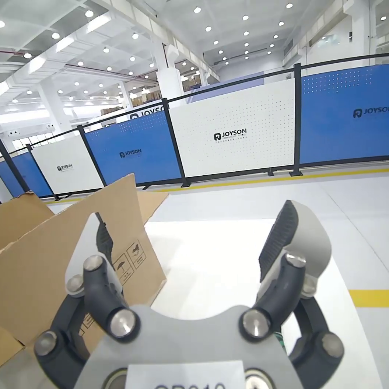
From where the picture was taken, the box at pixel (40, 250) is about 21cm away.
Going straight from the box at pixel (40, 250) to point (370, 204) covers 200cm.
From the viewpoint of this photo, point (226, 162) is 240cm away.
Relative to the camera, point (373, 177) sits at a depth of 167cm.
